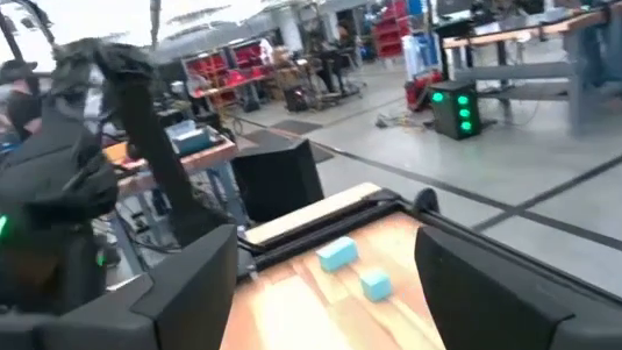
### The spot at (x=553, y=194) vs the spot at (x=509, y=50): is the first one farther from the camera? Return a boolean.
false

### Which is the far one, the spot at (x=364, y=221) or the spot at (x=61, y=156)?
The spot at (x=364, y=221) sits farther back.

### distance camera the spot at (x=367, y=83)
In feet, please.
Close to 21.1 ft.

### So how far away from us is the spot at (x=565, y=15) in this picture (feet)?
Somewhere near 9.0 ft.

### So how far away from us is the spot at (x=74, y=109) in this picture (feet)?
Its depth is about 1.0 ft.

